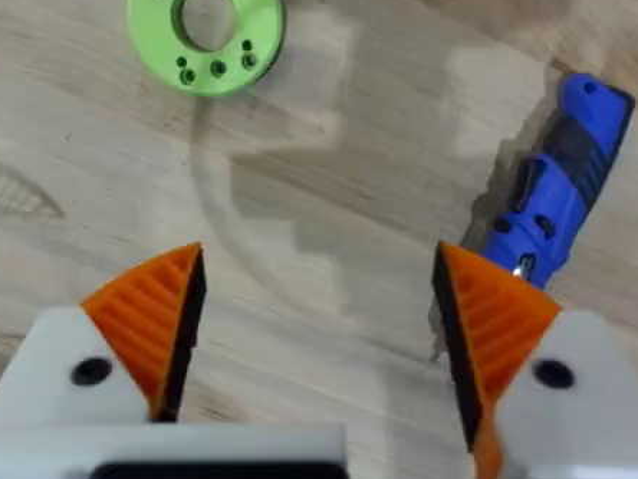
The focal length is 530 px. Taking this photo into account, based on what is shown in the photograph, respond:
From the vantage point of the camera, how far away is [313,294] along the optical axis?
385 millimetres

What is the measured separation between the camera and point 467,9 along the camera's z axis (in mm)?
316

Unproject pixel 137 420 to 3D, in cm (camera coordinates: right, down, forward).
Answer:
(-3.6, 3.6, 10.4)

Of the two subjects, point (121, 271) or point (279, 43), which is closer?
point (279, 43)

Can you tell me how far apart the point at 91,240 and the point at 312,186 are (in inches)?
6.33

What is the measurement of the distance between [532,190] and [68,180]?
0.990ft

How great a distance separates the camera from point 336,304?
38.9cm

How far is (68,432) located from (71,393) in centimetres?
1.1

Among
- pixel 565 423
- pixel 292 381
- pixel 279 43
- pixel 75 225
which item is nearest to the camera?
pixel 565 423

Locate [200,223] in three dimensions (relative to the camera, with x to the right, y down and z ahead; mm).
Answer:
(-83, -11, 364)

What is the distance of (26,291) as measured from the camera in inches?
15.01

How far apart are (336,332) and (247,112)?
174 millimetres

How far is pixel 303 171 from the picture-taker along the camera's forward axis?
1.152 feet

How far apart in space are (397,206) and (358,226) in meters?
0.030

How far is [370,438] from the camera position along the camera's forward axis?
1.426ft

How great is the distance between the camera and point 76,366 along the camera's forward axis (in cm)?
11.7

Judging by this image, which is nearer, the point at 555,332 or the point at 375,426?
the point at 555,332

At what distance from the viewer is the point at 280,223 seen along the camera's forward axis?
365 millimetres

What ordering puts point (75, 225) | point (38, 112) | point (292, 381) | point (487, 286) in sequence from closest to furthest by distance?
point (487, 286), point (38, 112), point (75, 225), point (292, 381)

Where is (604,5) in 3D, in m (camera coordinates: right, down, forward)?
(0.171, -0.141, 0.317)

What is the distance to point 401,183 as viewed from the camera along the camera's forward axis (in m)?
0.355

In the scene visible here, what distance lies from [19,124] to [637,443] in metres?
0.365

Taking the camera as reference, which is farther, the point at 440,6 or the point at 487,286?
the point at 440,6
